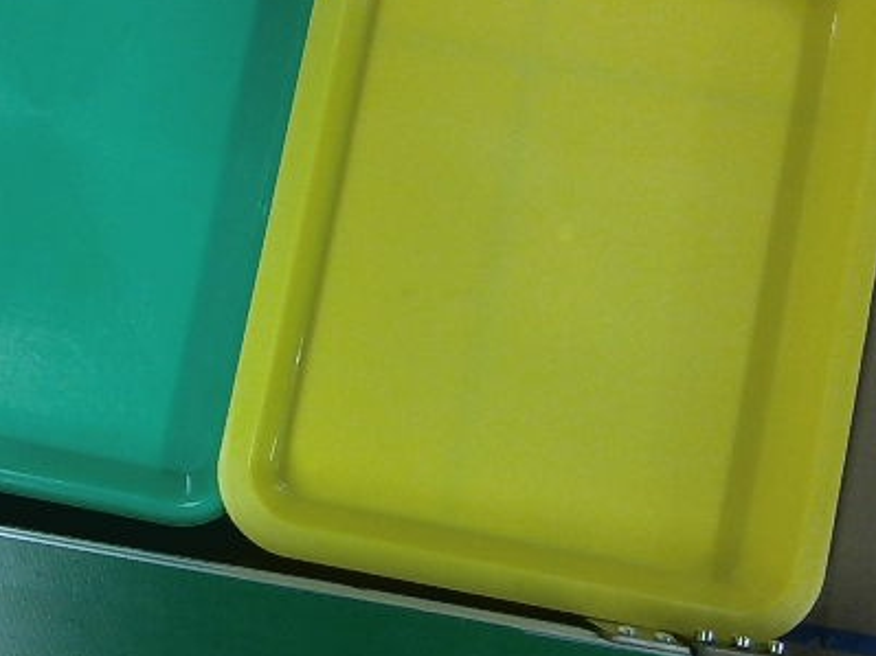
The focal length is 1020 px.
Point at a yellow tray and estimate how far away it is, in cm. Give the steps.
Location: (552, 354)
Edges: (281, 169), (871, 287)
Size in the image = √((871 - 281)² + (287 - 169)²) = 602 px
Real size ≈ 25.9 cm
Distance from the camera = focal length · real size / size in the image = 1020 · 25.9 / 602 = 43.9 cm
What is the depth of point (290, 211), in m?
0.435
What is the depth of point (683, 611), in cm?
42.5
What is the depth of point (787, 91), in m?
0.474
